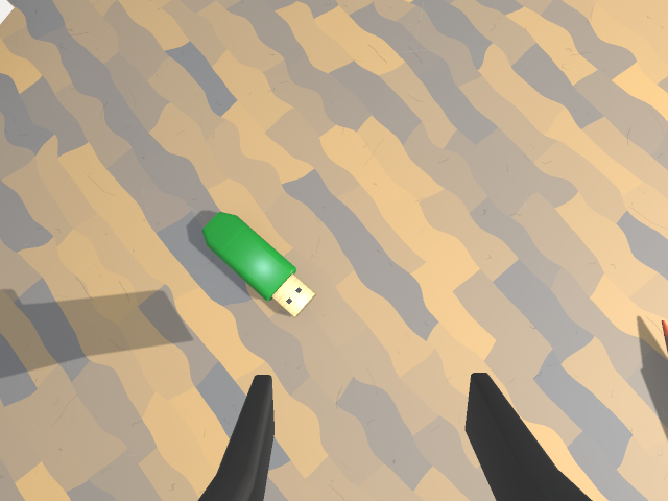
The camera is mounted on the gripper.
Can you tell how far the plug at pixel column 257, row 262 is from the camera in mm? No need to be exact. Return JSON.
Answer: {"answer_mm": 166}
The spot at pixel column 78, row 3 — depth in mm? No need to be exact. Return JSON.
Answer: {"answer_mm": 201}
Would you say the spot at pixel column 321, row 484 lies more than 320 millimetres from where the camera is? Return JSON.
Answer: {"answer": false}
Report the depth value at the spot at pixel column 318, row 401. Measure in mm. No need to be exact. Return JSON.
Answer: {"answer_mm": 162}
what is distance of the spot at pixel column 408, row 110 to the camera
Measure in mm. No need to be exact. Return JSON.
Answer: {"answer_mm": 184}
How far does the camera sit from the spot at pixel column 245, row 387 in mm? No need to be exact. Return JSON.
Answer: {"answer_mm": 164}
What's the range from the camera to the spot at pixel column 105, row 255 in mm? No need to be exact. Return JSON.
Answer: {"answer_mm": 176}
